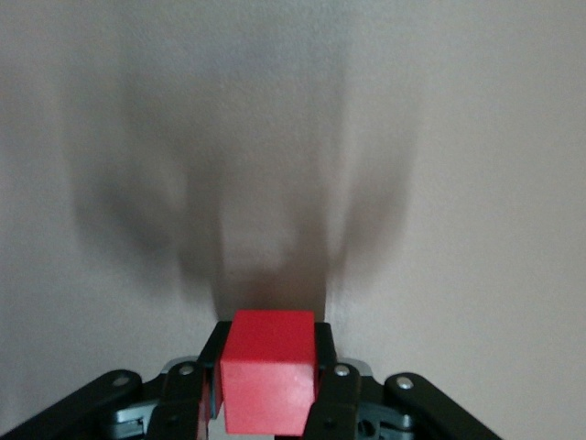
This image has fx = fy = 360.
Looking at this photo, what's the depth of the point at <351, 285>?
I'd estimate 0.159 meters.

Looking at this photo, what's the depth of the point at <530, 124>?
I'd estimate 0.142 meters.

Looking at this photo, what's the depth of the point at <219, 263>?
I'd estimate 0.155 meters.

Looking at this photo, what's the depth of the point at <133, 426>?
I'd estimate 0.105 meters.

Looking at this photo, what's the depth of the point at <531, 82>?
I'd estimate 0.138 meters.

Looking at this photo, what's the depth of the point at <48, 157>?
I'd estimate 0.142 meters.

